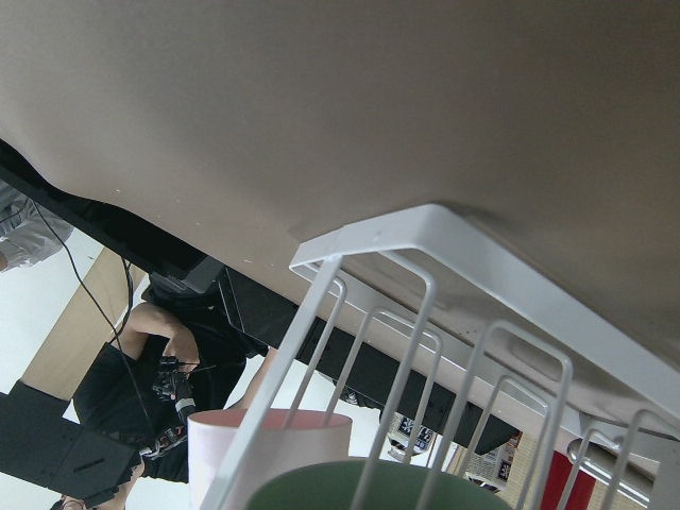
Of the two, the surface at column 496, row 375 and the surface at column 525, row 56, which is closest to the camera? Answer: the surface at column 525, row 56
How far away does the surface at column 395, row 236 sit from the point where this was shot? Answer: 0.146 m
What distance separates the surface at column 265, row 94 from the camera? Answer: 0.128 m
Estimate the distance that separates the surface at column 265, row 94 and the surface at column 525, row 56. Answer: 0.071 m
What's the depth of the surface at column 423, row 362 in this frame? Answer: 0.447 m
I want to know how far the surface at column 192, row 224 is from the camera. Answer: 0.343 m
